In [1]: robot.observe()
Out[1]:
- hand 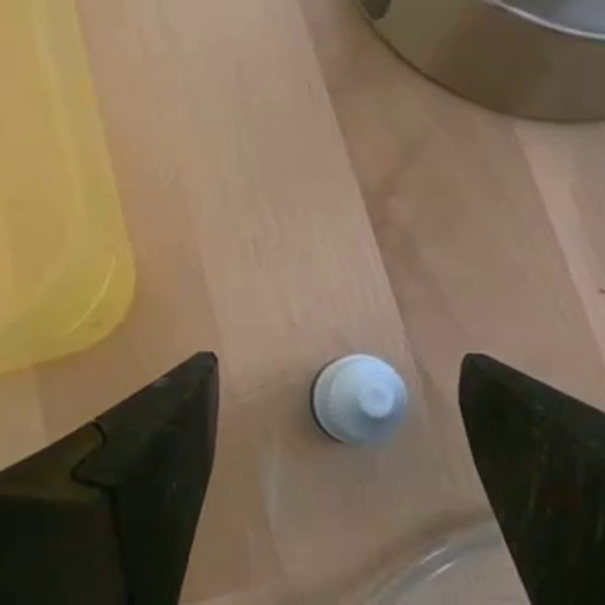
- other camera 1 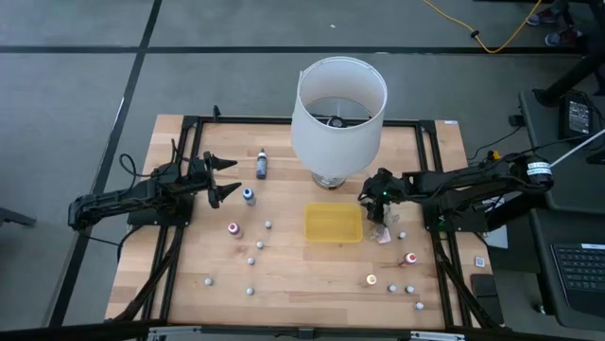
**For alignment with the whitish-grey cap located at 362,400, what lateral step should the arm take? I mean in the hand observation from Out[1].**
Right: 7mm.

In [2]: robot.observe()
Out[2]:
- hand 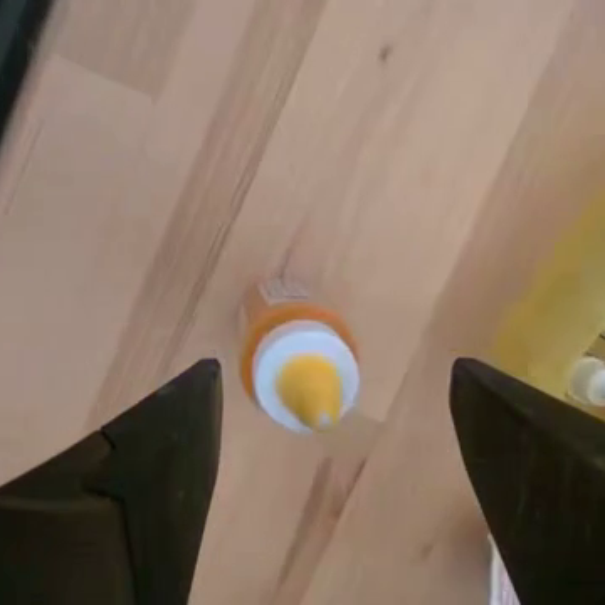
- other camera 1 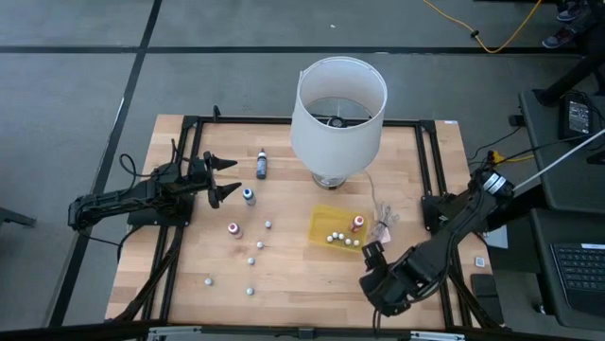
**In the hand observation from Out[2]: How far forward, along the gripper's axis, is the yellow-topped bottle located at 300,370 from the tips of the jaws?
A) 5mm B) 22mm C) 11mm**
B)

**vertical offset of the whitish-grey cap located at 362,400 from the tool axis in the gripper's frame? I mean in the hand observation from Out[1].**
Down: 8mm.

